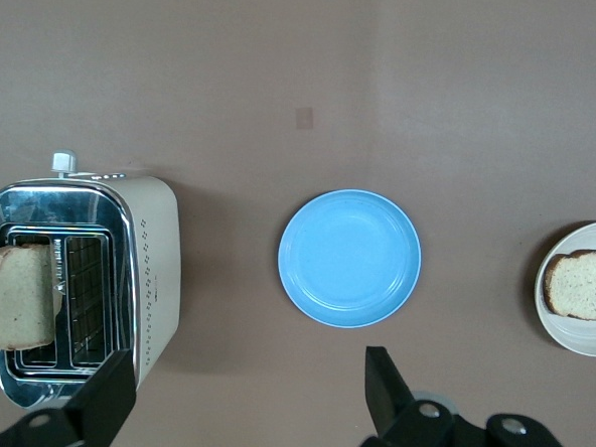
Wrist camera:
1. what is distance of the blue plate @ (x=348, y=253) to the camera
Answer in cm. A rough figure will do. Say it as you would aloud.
fifty-six centimetres
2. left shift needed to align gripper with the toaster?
yes
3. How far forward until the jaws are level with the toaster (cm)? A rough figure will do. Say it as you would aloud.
twenty-two centimetres
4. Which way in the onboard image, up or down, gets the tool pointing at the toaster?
up
